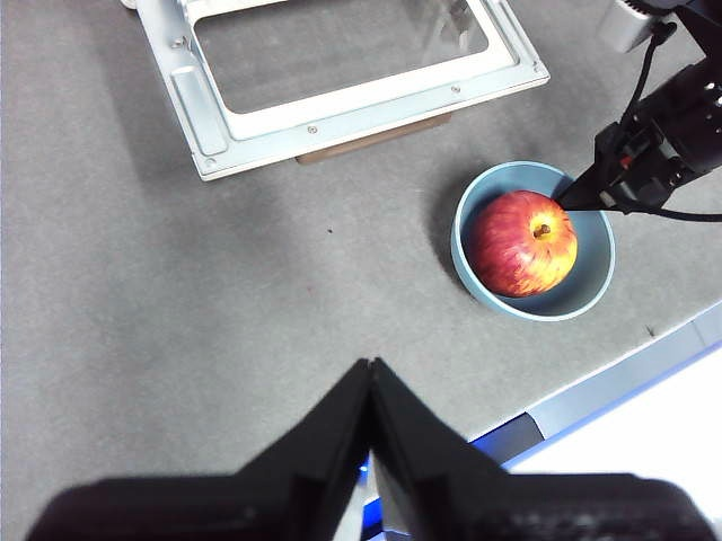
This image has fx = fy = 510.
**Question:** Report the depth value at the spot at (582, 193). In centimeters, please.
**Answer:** 37.0

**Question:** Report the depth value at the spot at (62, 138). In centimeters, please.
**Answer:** 37.7

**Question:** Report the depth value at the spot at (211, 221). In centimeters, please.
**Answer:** 37.9

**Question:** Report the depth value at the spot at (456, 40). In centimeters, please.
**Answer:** 47.2

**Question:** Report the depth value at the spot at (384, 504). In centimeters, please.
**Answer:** 10.4

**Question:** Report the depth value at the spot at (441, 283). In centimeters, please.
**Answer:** 39.8

